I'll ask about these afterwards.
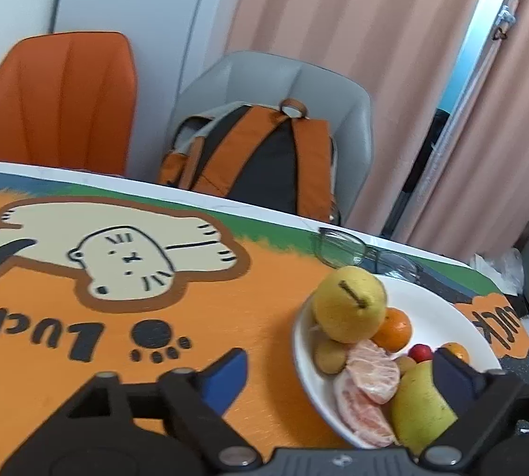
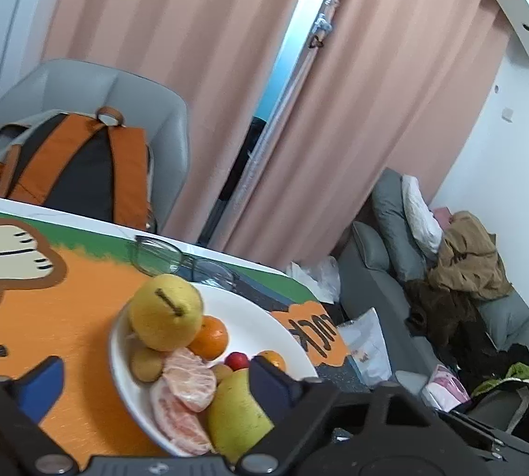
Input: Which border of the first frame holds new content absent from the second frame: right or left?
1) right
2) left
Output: 2
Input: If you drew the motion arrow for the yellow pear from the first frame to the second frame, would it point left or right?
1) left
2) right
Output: 1
